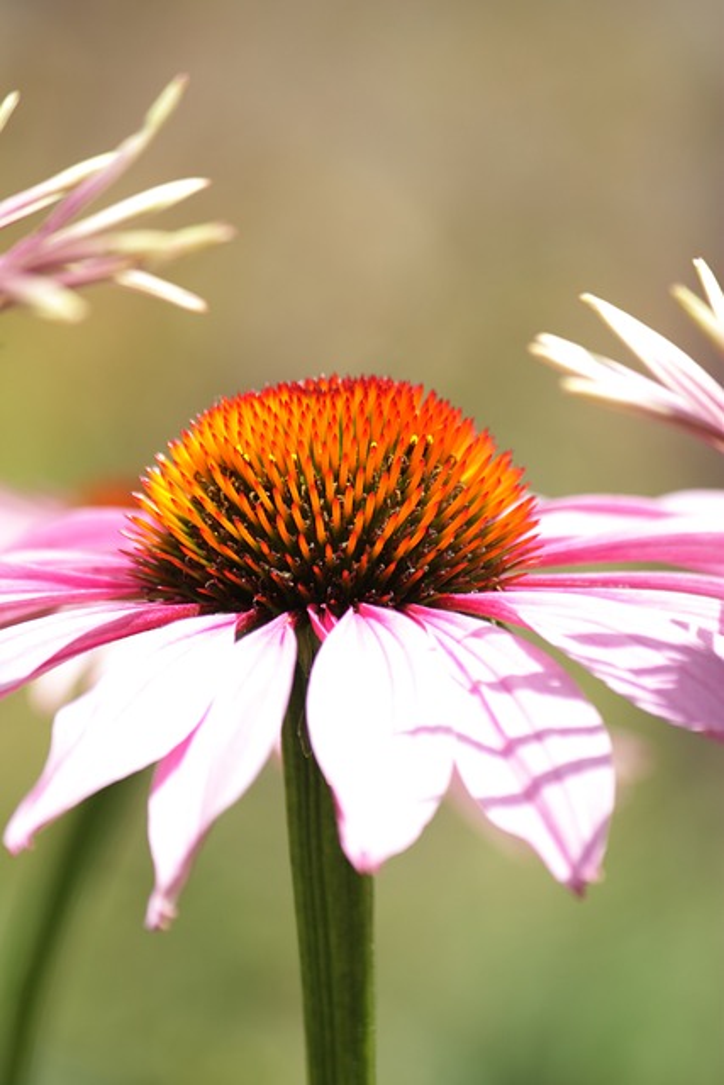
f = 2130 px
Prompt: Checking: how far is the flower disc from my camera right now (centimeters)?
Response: 20.3 centimetres.

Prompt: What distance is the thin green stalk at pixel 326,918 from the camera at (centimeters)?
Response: 17.6 centimetres.

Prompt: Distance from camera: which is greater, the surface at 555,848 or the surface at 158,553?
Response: The surface at 158,553.

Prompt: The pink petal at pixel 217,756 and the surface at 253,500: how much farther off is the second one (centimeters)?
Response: 4.2 centimetres.

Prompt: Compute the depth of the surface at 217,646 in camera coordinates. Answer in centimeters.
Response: 18.1 centimetres.

